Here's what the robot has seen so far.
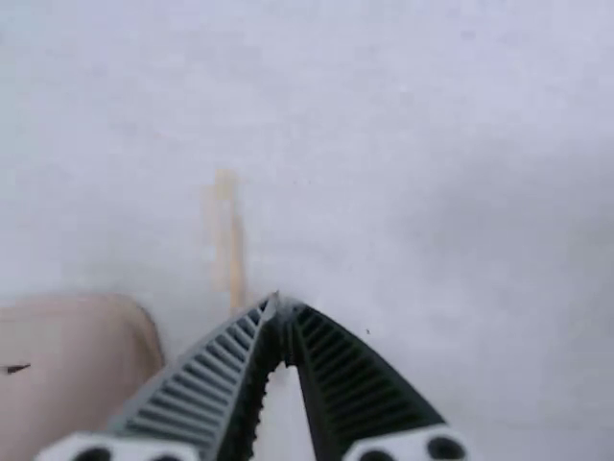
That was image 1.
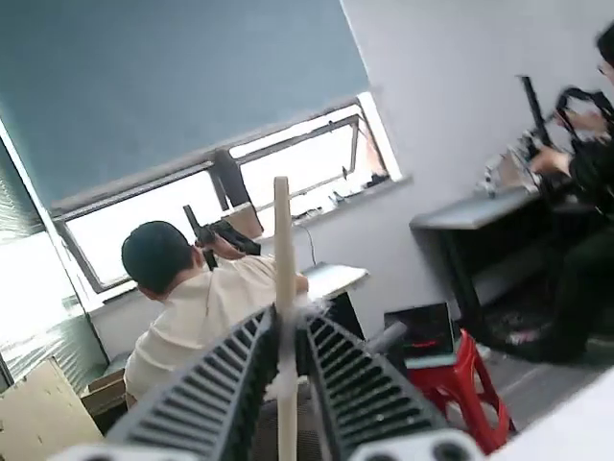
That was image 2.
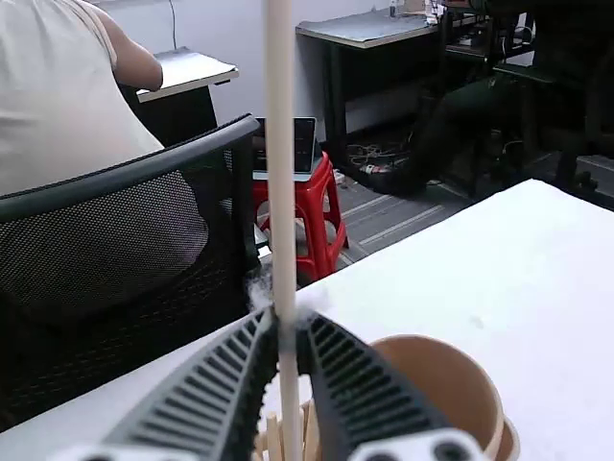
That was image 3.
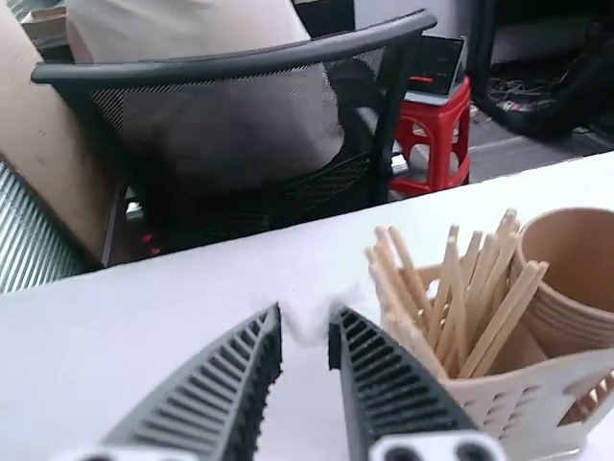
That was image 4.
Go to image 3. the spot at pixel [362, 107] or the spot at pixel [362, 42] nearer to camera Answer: the spot at pixel [362, 42]
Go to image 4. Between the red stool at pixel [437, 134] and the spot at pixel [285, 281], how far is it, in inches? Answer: 45.4 inches
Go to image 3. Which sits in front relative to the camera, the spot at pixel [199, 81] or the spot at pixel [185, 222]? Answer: the spot at pixel [185, 222]
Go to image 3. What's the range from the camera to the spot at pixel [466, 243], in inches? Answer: 21.5 inches
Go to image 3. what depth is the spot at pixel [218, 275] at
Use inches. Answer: 26.8 inches
